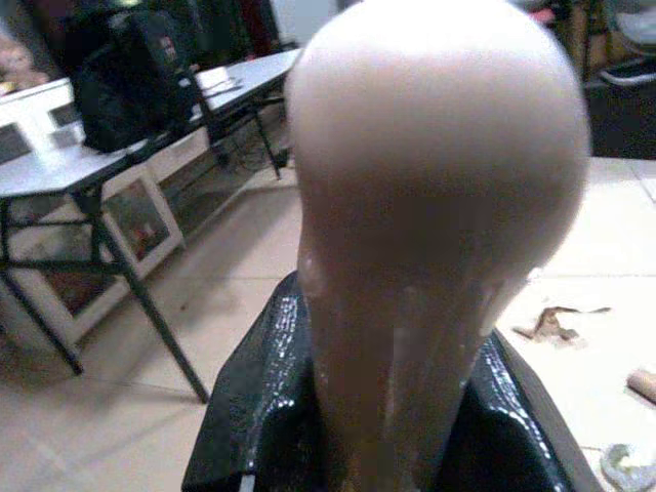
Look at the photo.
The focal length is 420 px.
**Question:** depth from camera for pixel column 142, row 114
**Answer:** 91.7 cm

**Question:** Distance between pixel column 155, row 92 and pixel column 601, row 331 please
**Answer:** 113.8 cm

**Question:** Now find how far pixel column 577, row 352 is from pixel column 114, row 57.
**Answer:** 119.0 cm

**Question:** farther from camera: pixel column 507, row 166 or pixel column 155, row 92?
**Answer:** pixel column 155, row 92

